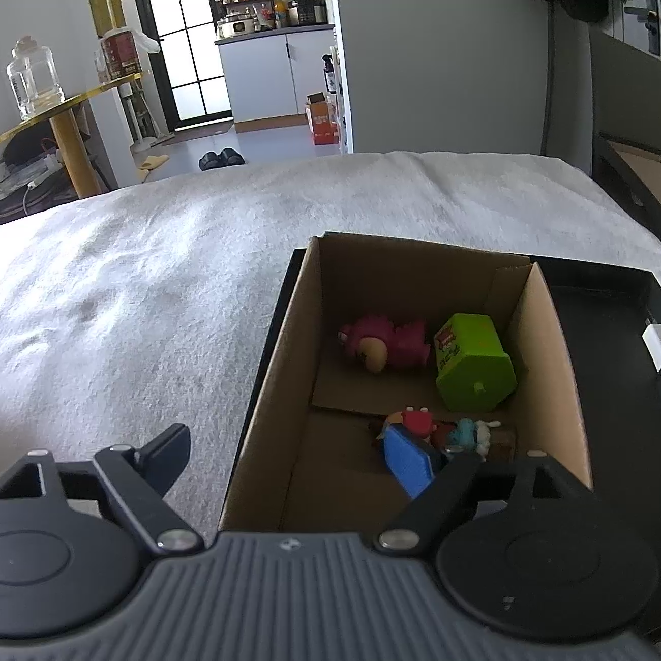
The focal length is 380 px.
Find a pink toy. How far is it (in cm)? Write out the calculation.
Position in the image: (373, 338)
Opposite edges: (380, 316), (388, 364)
Size in the image = √((388 - 380)² + (364 - 316)²) = 49 px
Real size ≈ 3.3 cm
Distance from the camera = focal length × real size / size in the image = 380 × 3.3 / 49 = 25.6 cm
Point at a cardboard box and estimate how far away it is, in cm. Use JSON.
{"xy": [308, 471], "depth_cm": 21.6}
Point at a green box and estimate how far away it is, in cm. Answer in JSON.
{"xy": [475, 370], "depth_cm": 20.3}
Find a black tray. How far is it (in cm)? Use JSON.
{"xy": [604, 295], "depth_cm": 28.4}
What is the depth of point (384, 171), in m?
0.549
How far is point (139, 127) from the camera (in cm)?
257.4
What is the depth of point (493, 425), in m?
0.202
